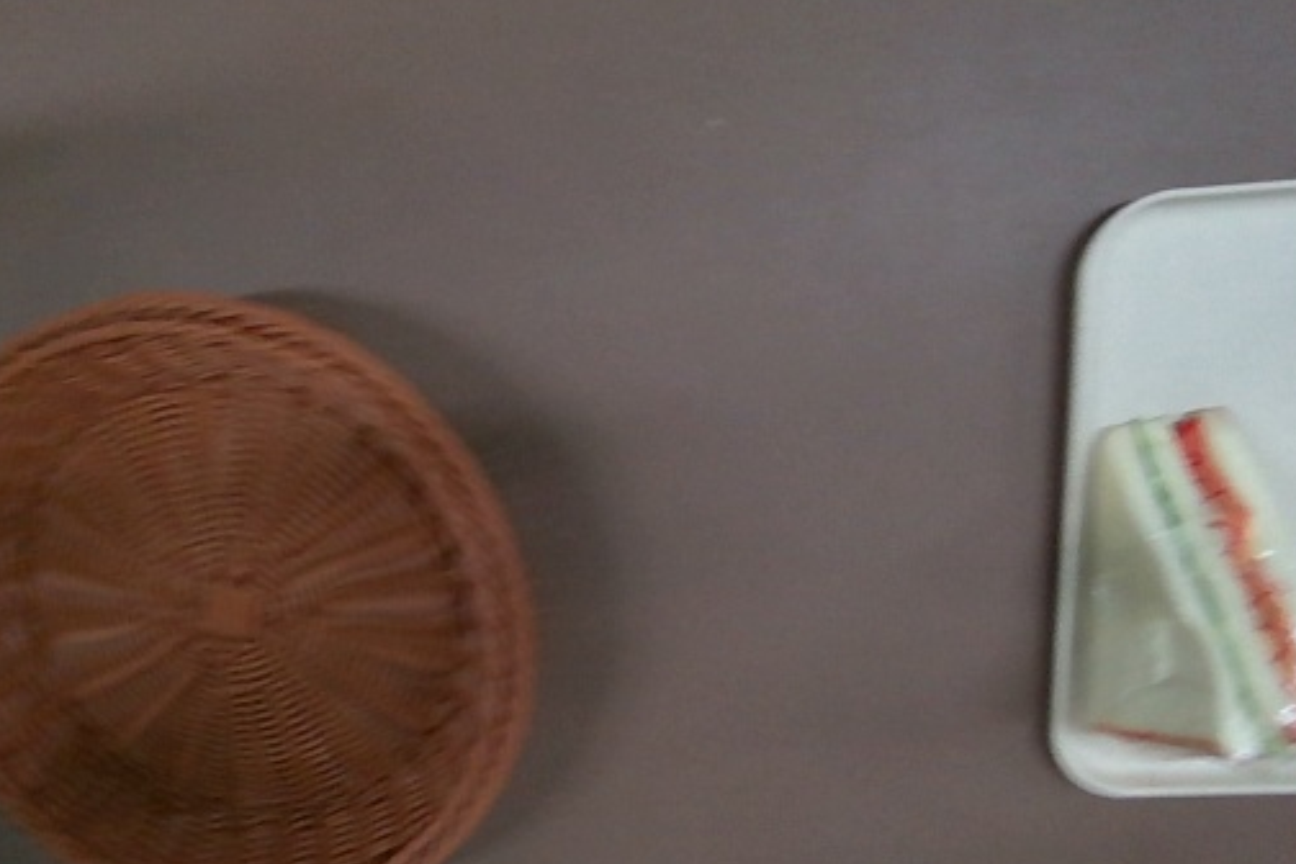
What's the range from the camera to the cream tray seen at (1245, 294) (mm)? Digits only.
405
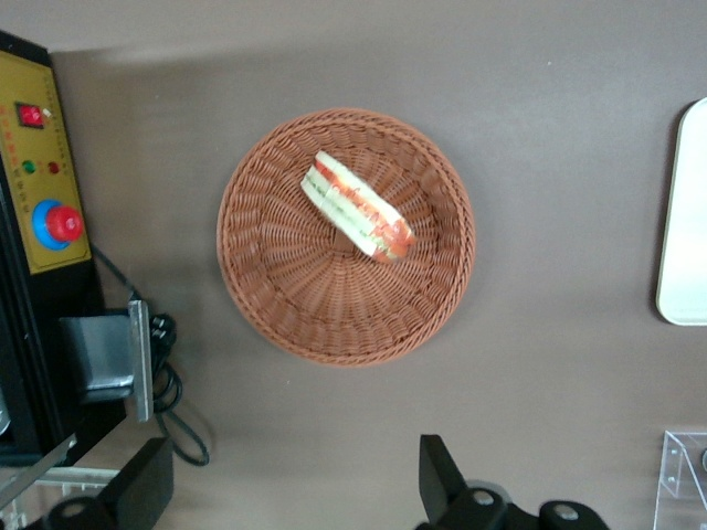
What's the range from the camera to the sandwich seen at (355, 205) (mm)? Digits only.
425
